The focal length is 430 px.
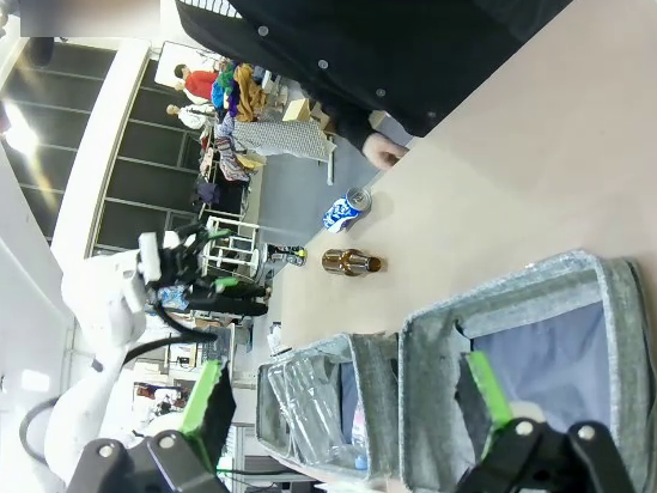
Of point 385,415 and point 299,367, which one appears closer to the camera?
point 385,415

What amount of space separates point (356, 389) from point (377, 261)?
24.0 centimetres

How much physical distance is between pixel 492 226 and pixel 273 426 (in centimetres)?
85.2

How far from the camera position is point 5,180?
2.616 metres

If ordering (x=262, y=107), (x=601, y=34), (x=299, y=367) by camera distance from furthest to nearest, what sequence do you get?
(x=262, y=107), (x=299, y=367), (x=601, y=34)

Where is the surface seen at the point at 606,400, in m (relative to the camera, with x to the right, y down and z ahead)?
(0.247, 0.139, 0.313)

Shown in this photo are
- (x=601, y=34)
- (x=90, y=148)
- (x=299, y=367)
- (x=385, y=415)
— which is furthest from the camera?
(x=90, y=148)

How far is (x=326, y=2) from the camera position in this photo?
482 mm

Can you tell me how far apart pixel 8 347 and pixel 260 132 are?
2778 mm

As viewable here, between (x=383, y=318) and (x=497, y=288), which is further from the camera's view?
(x=383, y=318)

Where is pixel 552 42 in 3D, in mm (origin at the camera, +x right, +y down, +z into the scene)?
(272, -248, 435)

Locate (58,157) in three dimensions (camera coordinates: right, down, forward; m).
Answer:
(-3.698, -1.201, 5.009)

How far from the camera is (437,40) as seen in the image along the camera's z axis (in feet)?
1.744

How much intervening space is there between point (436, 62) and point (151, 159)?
6340mm

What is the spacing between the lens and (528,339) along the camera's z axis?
0.420 meters

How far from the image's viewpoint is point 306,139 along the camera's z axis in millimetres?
2939

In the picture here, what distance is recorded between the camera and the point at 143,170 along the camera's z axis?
605.6 cm

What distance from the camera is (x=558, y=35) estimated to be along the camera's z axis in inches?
16.74

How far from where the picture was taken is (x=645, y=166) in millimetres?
316

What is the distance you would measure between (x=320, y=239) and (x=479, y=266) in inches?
23.70

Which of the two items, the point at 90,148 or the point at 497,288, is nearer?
the point at 497,288

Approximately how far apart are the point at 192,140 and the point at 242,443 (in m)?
5.289

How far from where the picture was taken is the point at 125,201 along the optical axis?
232.03 inches
